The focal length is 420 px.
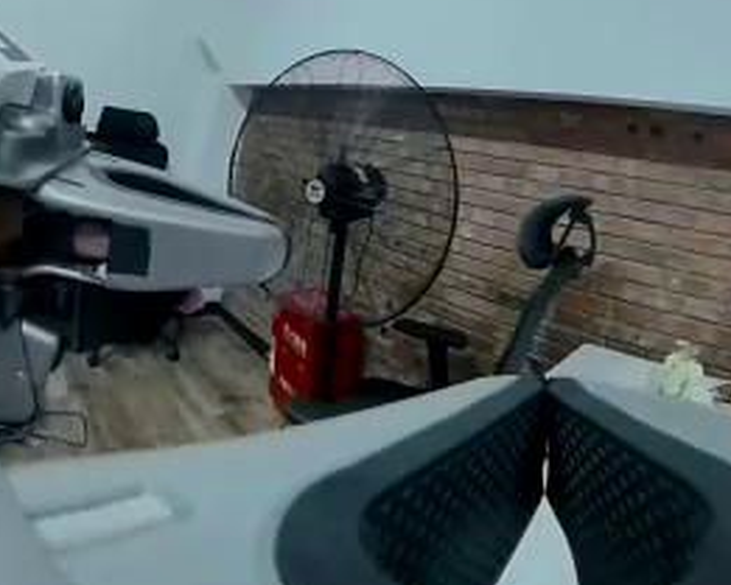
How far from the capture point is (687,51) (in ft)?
2.220

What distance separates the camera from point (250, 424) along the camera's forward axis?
1.960 meters

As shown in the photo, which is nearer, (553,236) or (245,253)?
(245,253)

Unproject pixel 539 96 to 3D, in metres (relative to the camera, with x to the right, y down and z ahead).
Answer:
(0.466, -0.553, 1.049)

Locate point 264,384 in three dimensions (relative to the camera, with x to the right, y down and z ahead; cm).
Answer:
(-49.7, 45.1, 227.5)

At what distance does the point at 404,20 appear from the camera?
138.6 centimetres

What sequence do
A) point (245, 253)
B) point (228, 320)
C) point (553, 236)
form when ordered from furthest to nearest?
point (228, 320)
point (553, 236)
point (245, 253)

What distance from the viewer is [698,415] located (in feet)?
0.252

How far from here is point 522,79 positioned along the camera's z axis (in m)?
1.044

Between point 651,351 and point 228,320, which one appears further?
point 228,320

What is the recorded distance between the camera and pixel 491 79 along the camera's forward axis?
112.5 centimetres

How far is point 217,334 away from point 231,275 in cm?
267.3

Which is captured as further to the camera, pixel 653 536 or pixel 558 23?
pixel 558 23

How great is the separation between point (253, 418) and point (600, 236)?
63.74 inches

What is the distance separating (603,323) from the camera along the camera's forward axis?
3.546 feet

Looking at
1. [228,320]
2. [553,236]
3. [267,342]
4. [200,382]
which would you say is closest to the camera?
[553,236]

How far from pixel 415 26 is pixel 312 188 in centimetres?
70.9

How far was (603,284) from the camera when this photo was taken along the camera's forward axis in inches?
41.94

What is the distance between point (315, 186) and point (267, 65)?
4.368 ft

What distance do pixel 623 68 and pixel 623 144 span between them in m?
0.229

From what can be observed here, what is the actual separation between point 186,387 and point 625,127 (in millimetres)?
2159

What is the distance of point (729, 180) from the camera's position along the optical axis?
2.470 ft

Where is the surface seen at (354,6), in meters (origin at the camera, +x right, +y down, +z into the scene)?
(-0.134, -1.176, 1.611)
